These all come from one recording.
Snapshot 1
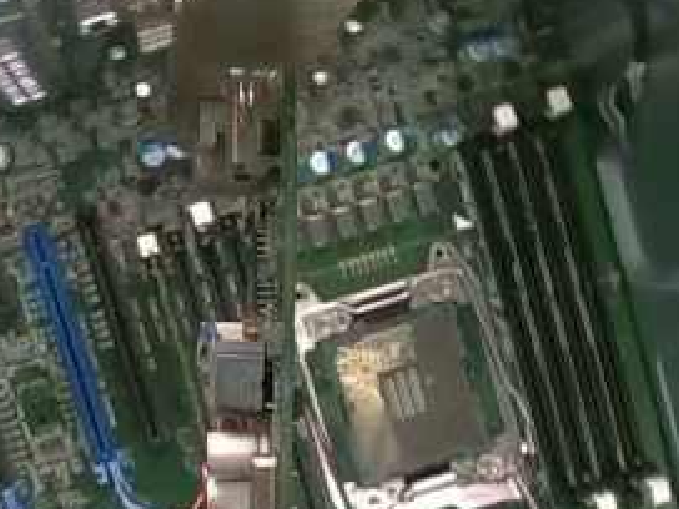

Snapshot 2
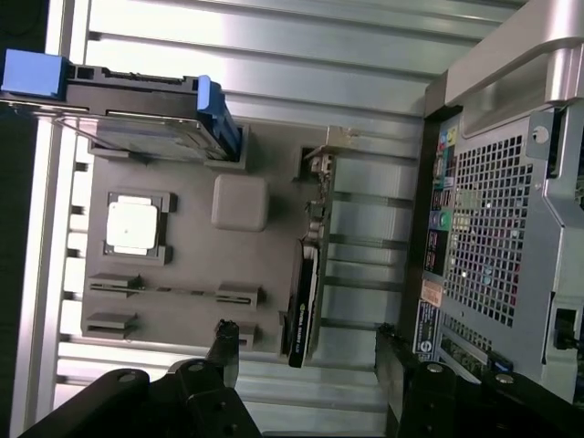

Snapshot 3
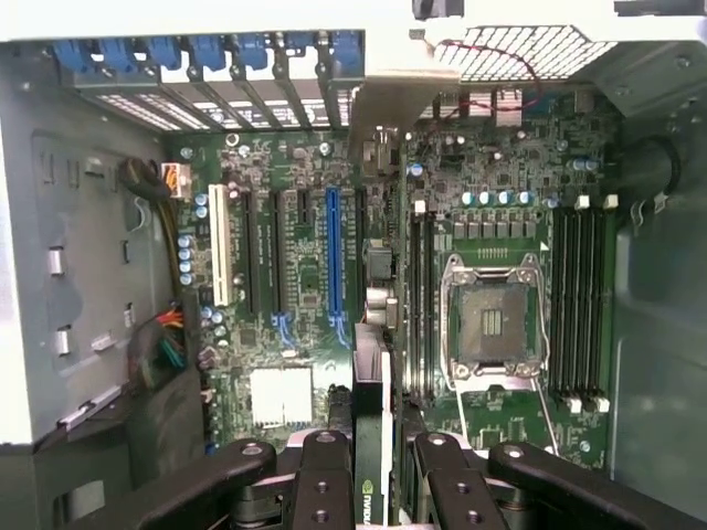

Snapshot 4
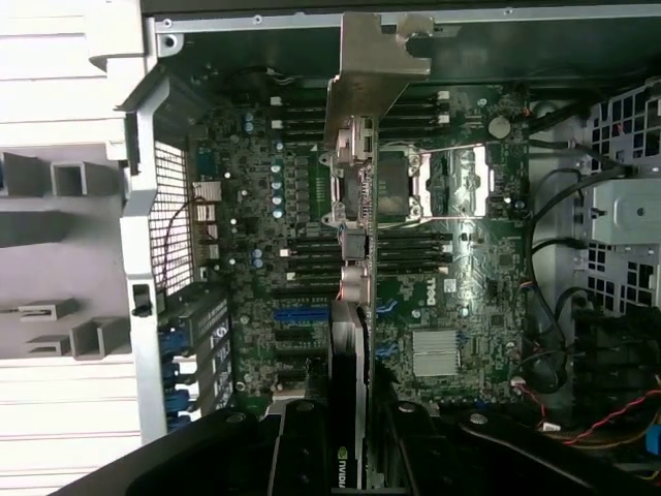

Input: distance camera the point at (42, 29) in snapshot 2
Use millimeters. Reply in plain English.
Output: Looking through the camera, the point at (42, 29) in snapshot 2 is about 1172 mm away.
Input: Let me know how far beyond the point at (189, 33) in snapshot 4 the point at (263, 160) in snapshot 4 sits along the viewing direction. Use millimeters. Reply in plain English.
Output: Compared with the point at (189, 33) in snapshot 4, the point at (263, 160) in snapshot 4 is farther from the lens by 152 mm.
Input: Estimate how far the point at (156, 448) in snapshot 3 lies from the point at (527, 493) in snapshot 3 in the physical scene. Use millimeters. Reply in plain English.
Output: A string stretched from the point at (527, 493) in snapshot 3 to the point at (156, 448) in snapshot 3 would measure 217 mm.
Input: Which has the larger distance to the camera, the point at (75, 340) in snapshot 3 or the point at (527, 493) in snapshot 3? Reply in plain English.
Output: Comparing the point at (75, 340) in snapshot 3 with the point at (527, 493) in snapshot 3, the object at greater depth is the point at (75, 340) in snapshot 3.
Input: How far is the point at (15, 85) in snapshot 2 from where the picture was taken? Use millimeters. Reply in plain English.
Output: The camera sees the point at (15, 85) in snapshot 2 at a depth of 169 mm.
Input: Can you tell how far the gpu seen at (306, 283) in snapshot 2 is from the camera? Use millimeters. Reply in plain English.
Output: Measured from the camera, the gpu seen at (306, 283) in snapshot 2 is 255 mm away.
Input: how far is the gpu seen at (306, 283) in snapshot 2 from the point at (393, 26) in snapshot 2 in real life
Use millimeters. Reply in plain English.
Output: The segment joining the point at (393, 26) in snapshot 2 and the gpu seen at (306, 283) in snapshot 2 has a length of 254 mm.
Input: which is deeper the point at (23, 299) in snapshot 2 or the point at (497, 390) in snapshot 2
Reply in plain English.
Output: Checking the point at (23, 299) in snapshot 2 against the point at (497, 390) in snapshot 2, the farther from the camera turns out to be the point at (23, 299) in snapshot 2.
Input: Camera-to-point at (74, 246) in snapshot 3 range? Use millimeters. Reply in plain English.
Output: The camera depth at the point at (74, 246) in snapshot 3 is 217 mm.
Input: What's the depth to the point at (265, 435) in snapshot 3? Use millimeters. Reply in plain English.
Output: Along the camera's viewing axis, the point at (265, 435) in snapshot 3 is 335 mm out.
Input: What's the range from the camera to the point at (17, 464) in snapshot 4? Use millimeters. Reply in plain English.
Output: Measured from the camera, the point at (17, 464) in snapshot 4 is 430 mm away.
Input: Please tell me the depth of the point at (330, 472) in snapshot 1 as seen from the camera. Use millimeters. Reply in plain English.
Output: The camera is separated from the point at (330, 472) in snapshot 1 by 374 mm.
